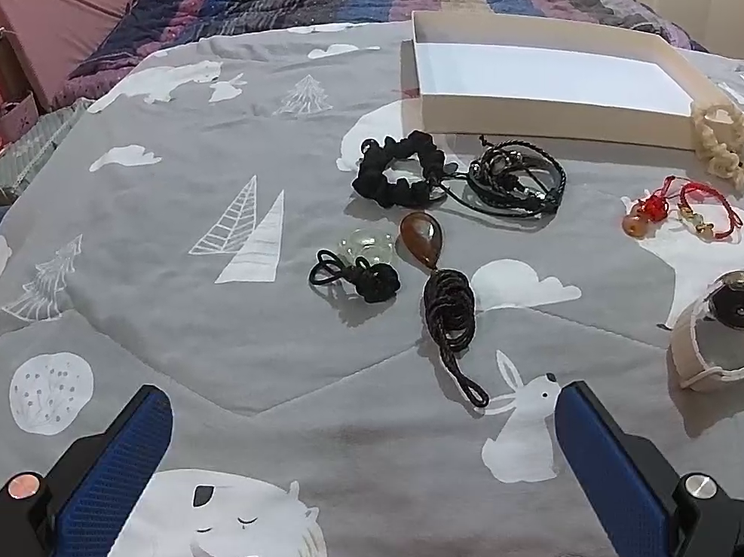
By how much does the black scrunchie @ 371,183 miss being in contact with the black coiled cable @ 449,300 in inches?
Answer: 2.6
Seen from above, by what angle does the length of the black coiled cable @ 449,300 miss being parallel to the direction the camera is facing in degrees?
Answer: 3
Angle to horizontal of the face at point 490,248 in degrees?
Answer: 0
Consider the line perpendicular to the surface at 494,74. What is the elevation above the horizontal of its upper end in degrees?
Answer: 90
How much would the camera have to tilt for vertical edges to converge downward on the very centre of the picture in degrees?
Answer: 42
